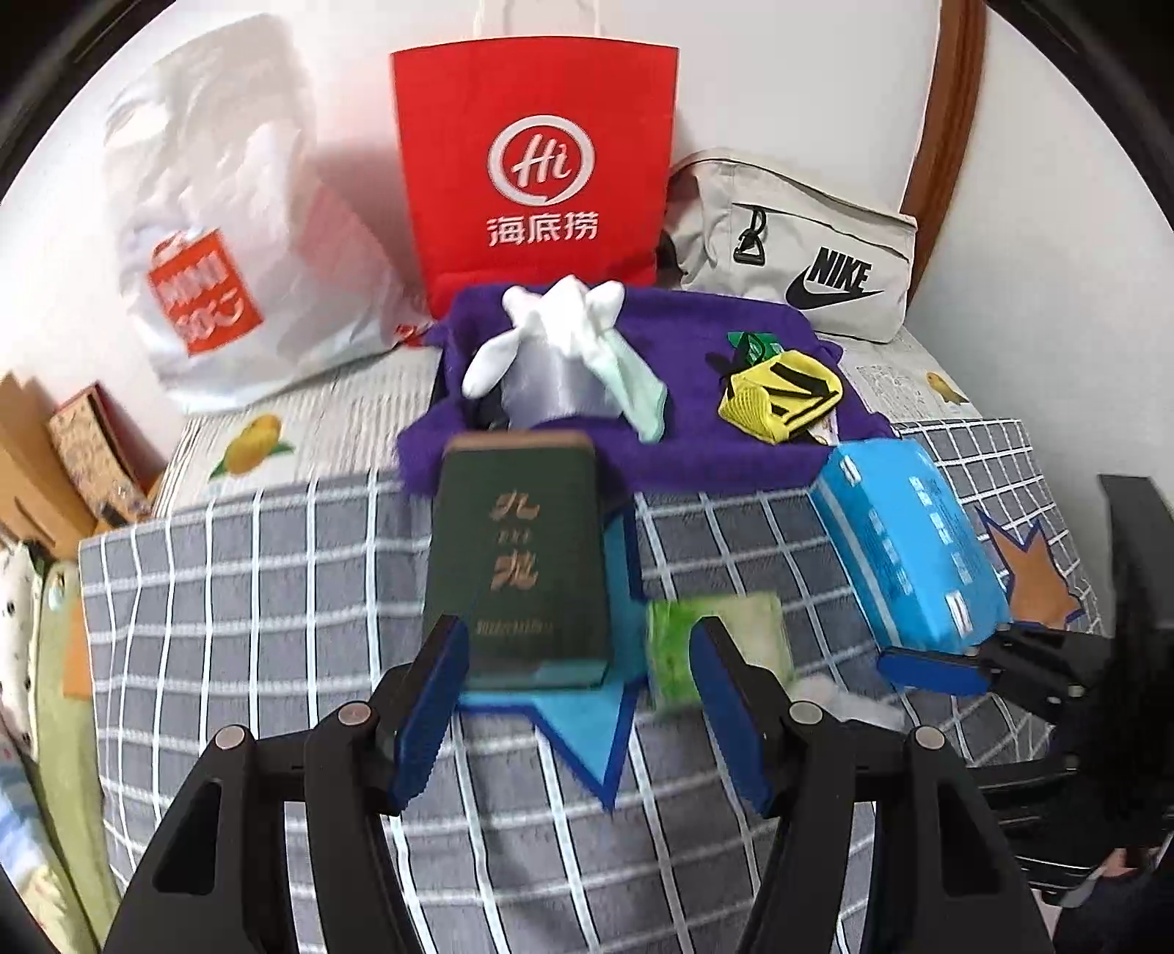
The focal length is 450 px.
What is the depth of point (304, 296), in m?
0.264
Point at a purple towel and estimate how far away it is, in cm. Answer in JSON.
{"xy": [667, 447], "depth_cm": 26.4}
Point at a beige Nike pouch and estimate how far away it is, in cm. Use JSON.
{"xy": [808, 250], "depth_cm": 36.4}
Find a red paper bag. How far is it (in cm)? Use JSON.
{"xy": [536, 162], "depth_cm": 28.8}
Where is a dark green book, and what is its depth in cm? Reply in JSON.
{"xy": [522, 551], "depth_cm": 19.2}
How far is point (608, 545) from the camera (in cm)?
26.6
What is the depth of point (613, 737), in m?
0.203
